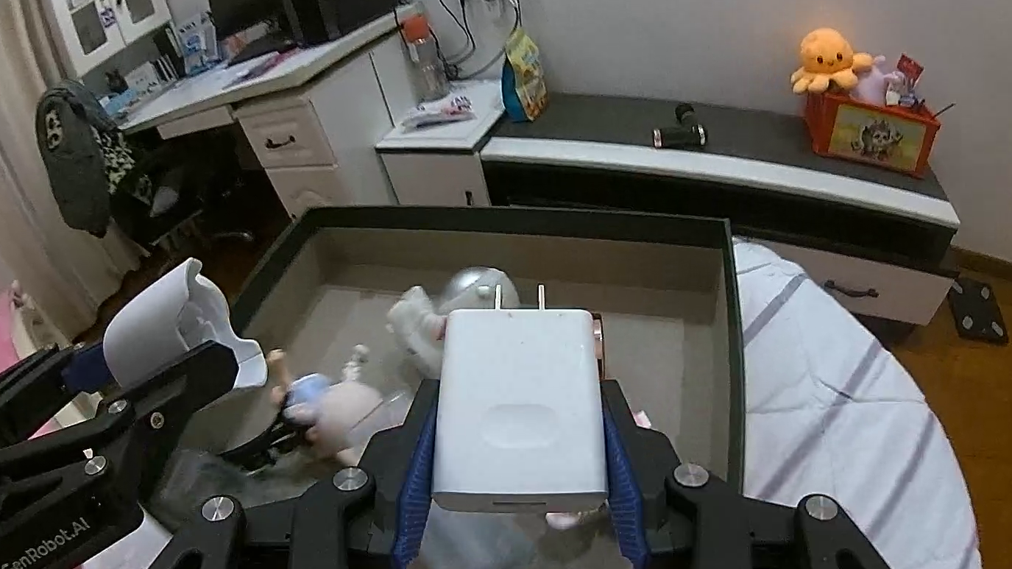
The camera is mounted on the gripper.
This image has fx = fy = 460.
If the arm on the image's left takes whichever of the two is further left, which does it take, the orange plush or the white charger plug? Answer: The white charger plug
Suppose you list the objects from nearest to farthest relative to the camera. Is the white charger plug listed later than the orange plush? Answer: No
In a left-right flipped copy of this picture, which side would the white charger plug be on relative to the orange plush, left or right? Answer: Right
Treating the picture as a map oriented with south at the top, which is further south: the white charger plug or the orange plush? Answer: The orange plush
